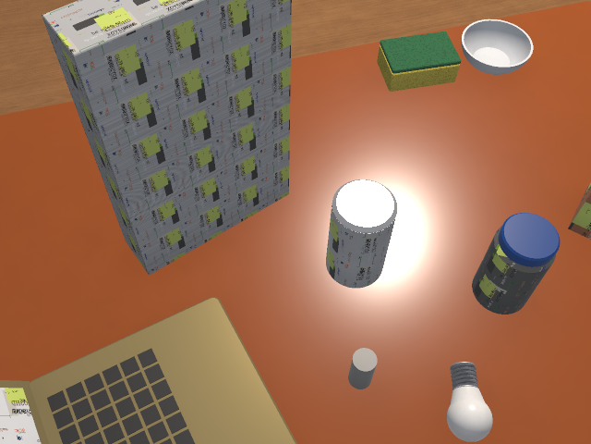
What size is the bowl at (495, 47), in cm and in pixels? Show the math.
True span ≈ 9.7 cm
Opposite edges: (462, 47), (532, 47)
Span in the image = 532 - 462 = 70 px
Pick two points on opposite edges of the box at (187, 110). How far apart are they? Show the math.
True span ≈ 20.2 cm
Opposite edges: (91, 146), (290, 72)
Span in the image = √((290 - 91)² + (146 - 72)²) = 212 px
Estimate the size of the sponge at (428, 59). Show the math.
True span ≈ 10.8 cm
Opposite edges: (378, 66), (457, 55)
Span in the image = √((457 - 378)² + (66 - 55)²) = 80 px
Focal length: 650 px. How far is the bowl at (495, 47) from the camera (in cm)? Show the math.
Distance = focal length × true span / span in the image = 650 × 9.7 / 70 = 90.1 cm
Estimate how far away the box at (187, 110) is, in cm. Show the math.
Distance = focal length × true span / span in the image = 650 × 20.2 / 212 = 61.9 cm
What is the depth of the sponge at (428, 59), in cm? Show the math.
Distance = focal length × true span / span in the image = 650 × 10.8 / 80 = 87.8 cm
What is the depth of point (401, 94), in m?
0.911
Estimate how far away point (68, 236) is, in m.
0.772
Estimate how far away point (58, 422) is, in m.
0.638
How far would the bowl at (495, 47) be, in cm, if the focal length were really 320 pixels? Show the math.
Distance = focal length × true span / span in the image = 320 × 9.7 / 70 = 44.3 cm
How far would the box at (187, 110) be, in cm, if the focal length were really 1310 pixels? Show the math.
Distance = focal length × true span / span in the image = 1310 × 20.2 / 212 = 124.8 cm
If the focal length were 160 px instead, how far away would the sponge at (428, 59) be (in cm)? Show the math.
Distance = focal length × true span / span in the image = 160 × 10.8 / 80 = 21.6 cm
